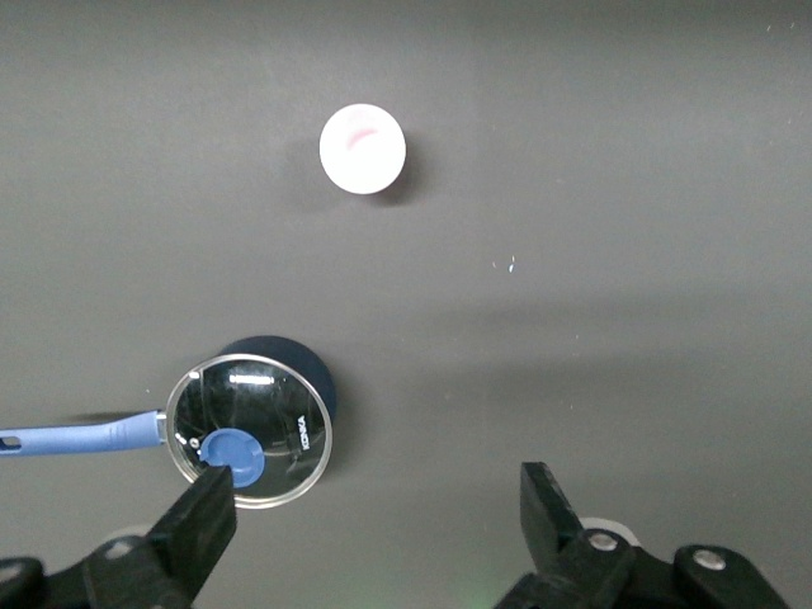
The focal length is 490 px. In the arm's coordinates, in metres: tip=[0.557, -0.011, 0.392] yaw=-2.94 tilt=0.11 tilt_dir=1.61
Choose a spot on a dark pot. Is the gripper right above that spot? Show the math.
Dark pot: pixel (315, 369)
Going straight down, the gripper lands at: (407, 296)
Gap right in the image ≈ -0.101 m
Gap up in the image ≈ -0.073 m
Image right, in the arm's axes = (cos(yaw), sin(yaw)) = (cos(-2.94), sin(-2.94)) = (-0.980, -0.200)
Image up, in the arm's axes = (-sin(yaw), cos(yaw)) = (0.200, -0.980)
Move = gap right * image right + gap up * image up = -0.101 * (-0.980, -0.200) + (-0.073) * (0.200, -0.980) = (0.084, 0.092) m
Goal = tip + move = (0.557, -0.011) + (0.084, 0.092) = (0.641, 0.081) m
Length of the move = sqrt(0.084^2 + 0.092^2) = 0.125 m
Lined up (within 0.02 m)? 0.125 >= 0.02, so no
